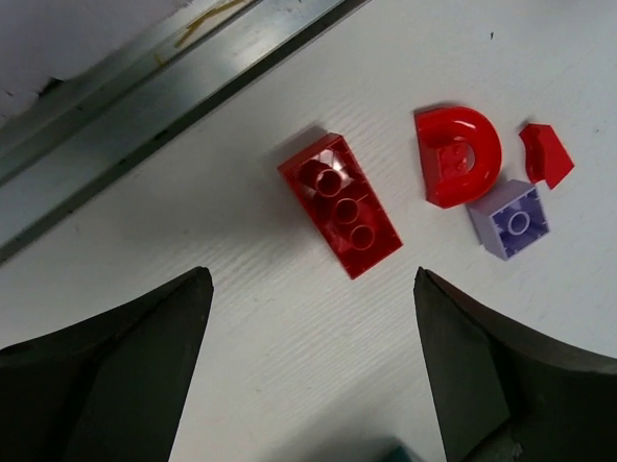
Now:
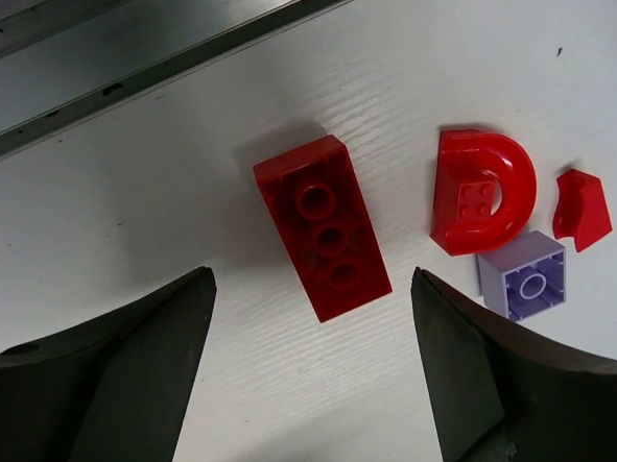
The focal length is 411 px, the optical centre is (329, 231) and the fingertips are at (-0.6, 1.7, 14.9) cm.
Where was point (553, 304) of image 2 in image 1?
[540, 235]
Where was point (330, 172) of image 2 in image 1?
[335, 158]
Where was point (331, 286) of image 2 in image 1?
[354, 248]
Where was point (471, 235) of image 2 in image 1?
[456, 189]
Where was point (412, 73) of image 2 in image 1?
[382, 75]
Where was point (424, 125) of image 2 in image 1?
[400, 112]
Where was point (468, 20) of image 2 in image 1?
[414, 27]
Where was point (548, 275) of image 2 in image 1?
[530, 212]
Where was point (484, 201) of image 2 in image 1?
[460, 159]
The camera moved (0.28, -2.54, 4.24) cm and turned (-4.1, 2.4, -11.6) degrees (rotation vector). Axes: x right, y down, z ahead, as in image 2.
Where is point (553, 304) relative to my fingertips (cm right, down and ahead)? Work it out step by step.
In image 1: (540, 235)
Lens distortion: small
With the camera's turn undone = (540, 235) rotated by (4.1, -2.4, 11.6) degrees = (516, 246)
Disparity in y = 246 − 304 = -58 px
Pixels from centre = 246 − 231 = 15 px
Depth = (focal length × move down − pixels from centre × move ahead) ÷ disparity = (411 × (-2.54) − 15 × 4.24) ÷ (-58) = (-1043.94 − 63.6) ÷ (-58) = -1107.54 ÷ (-58) = 19.1 cm
Right of the camera = (x − centre x) × depth ÷ focal length = (553 − 329) × 19.1 ÷ 411 = 10.4 cm
Down from the camera = (y − centre y) × depth ÷ focal length = (304 − 231) × 19.1 ÷ 411 = 3.4 cm
Offset = (right, down, depth) − fingertips = (10.4, 3.4, 19.1) − (-0.6, 1.7, 14.9) = (11.0, 1.7, 4.2) cm
Would closing now pinch that exact spot? no
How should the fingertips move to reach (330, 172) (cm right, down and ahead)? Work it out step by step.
In image 1: (335, 158)
Lens distortion: small
With the camera's turn undone = (335, 158) rotated by (4.1, -2.4, 11.6) degrees = (336, 128)
Disparity in y = 128 − 172 = -44 px
Pixels from centre = 128 − 231 = -103 px
Depth = (focal length × move down − pixels from centre × move ahead) ÷ disparity = (411 × (-2.54) − (-103) × 4.24) ÷ (-44) = (-1043.94 − (-436.72)) ÷ (-44) = -607.22 ÷ (-44) = 13.8 cm
Right of the camera = (x − centre x) × depth ÷ focal length = (330 − 329) × 13.8 ÷ 411 = 0.0 cm
Down from the camera = (y − centre y) × depth ÷ focal length = (172 − 231) × 13.8 ÷ 411 = -2.0 cm
Offset = (right, down, depth) − fingertips = (0.0, -2.0, 13.8) − (-0.6, 1.7, 14.9) = (0.6, -3.7, -1.1) cm
Would closing now pinch that exact spot? no
